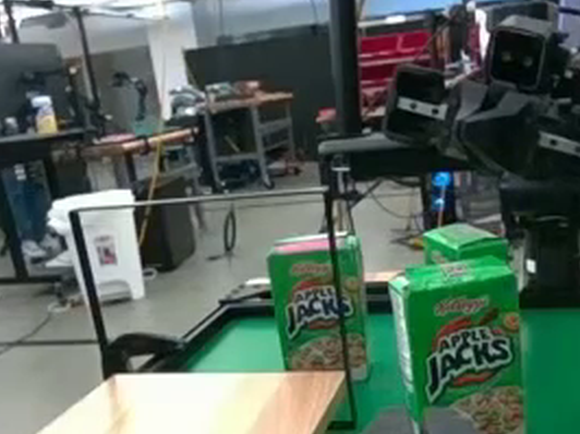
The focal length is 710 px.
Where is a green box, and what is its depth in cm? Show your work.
Position in the image: (454, 297)
Edge pixels: (399, 366), (521, 350)
Span in the image = √((521 - 399)² + (366 - 350)²) = 123 px
True span ≈ 7.8 cm
Distance = focal length · true span / span in the image = 710 · 7.8 / 123 = 45.0 cm
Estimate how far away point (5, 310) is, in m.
4.083
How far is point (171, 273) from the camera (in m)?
4.477
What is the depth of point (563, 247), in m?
0.712
